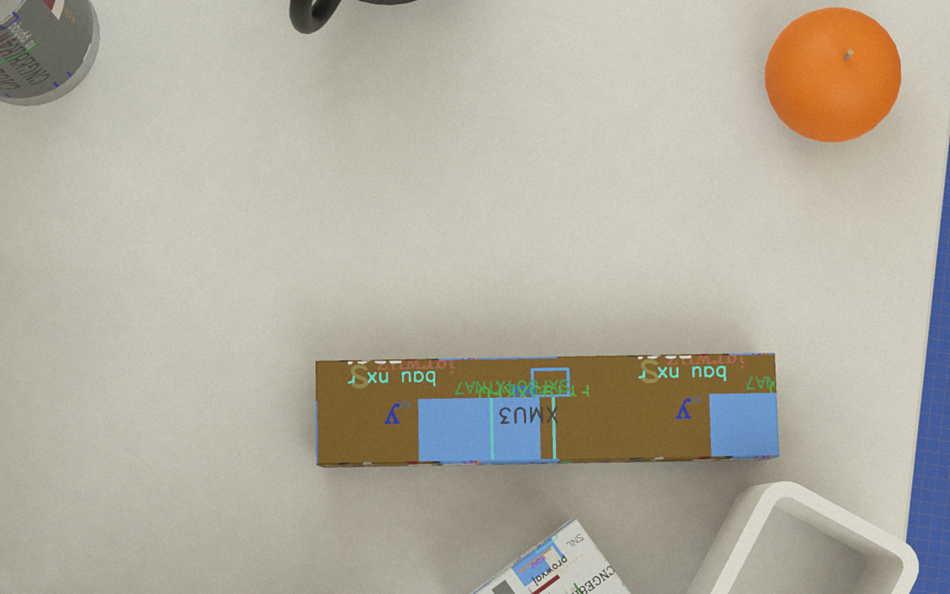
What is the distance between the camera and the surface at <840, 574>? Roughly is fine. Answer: 77 cm.
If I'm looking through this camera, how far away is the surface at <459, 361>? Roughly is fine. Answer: 75 cm.
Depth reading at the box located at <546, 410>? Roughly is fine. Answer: 75 cm.
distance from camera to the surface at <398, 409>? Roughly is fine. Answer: 75 cm.
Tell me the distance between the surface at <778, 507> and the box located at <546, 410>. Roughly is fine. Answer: 12 cm.
